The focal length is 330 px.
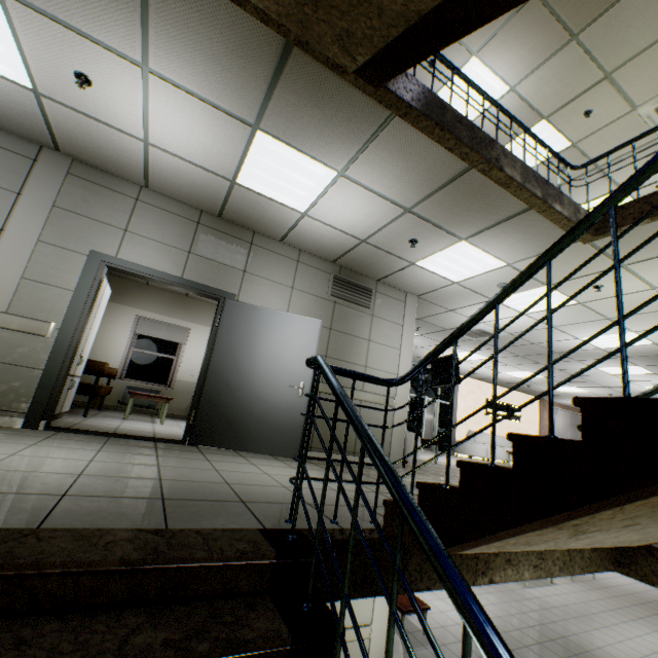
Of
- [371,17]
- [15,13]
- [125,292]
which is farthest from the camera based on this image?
[125,292]

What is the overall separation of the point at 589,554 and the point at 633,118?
746 centimetres

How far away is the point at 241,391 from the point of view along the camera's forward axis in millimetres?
4551

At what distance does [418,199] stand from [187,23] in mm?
2700

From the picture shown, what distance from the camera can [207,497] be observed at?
2195 millimetres

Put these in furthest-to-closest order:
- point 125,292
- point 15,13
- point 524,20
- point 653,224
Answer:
1. point 125,292
2. point 524,20
3. point 653,224
4. point 15,13

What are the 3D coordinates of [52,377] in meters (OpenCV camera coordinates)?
(-3.18, 0.56, 3.79)

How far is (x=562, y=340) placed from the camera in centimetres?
789

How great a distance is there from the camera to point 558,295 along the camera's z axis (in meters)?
5.71

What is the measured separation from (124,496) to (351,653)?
203 inches

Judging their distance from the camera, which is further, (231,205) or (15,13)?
(231,205)

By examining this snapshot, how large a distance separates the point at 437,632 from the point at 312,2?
10.5 meters

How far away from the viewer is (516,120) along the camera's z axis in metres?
4.00

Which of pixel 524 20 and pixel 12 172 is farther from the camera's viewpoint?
pixel 524 20

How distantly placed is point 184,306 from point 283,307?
5212mm

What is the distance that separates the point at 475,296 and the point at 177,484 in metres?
5.79

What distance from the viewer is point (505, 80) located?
19.1ft

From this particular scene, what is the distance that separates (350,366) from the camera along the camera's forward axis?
18.8 feet

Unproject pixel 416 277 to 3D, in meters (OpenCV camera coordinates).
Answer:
(1.57, -0.93, 5.89)

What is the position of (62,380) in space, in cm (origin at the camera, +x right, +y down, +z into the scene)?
(-311, 61, 384)

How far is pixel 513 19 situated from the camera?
4.95 metres

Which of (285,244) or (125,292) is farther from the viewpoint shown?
(125,292)

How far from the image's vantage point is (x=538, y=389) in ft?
47.0
